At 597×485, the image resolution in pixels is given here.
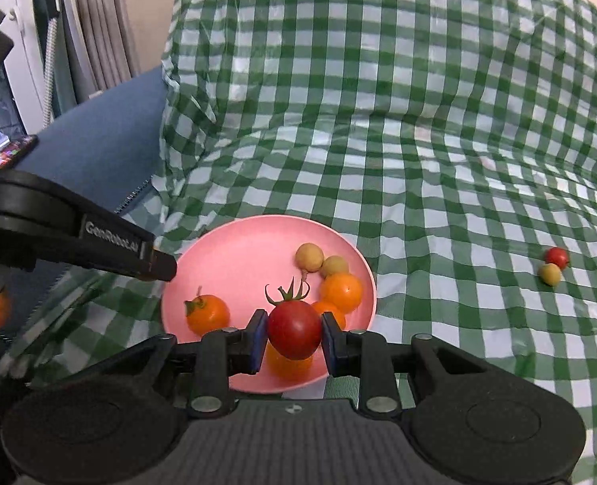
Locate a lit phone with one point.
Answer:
(13, 152)

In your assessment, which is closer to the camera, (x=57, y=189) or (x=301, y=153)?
(x=57, y=189)

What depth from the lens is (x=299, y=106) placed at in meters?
0.514

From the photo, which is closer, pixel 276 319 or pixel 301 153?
pixel 276 319

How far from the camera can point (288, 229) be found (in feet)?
1.104

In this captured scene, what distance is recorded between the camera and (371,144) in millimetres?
493

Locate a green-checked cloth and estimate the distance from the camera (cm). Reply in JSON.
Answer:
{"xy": [417, 140], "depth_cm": 50.1}

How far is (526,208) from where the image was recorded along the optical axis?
367 millimetres

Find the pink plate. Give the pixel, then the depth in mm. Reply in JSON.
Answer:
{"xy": [234, 260], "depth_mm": 317}

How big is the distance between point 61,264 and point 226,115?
15.41 inches

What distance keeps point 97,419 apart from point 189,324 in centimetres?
21.2

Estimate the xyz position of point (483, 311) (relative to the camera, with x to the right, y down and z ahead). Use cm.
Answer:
(19.2, 7.1, 26.1)

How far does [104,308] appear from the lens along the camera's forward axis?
0.857 ft

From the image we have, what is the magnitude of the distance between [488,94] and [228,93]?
0.492 m

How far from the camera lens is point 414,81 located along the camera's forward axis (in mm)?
446

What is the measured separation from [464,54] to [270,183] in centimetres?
42.4

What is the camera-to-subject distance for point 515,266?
0.297m

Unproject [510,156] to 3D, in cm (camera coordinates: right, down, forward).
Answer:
(42.4, -17.5, 46.8)

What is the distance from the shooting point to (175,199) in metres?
0.399

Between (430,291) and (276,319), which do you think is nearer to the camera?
(276,319)
